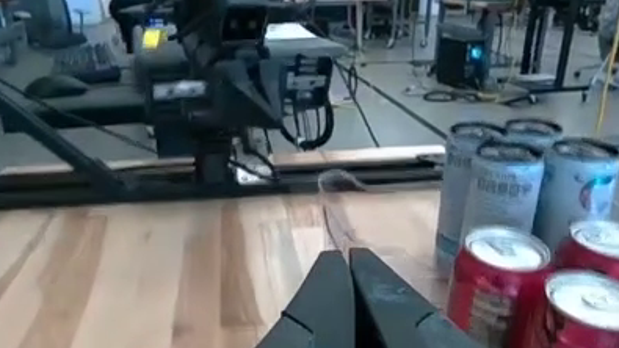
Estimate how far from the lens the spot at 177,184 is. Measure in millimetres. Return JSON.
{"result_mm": 736}
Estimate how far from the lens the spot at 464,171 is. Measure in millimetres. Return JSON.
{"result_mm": 471}
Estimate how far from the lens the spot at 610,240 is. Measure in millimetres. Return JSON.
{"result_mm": 365}
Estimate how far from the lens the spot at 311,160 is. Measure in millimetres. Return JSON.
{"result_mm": 859}
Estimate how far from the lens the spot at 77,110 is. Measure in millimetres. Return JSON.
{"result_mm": 1025}
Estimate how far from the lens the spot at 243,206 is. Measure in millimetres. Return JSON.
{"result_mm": 715}
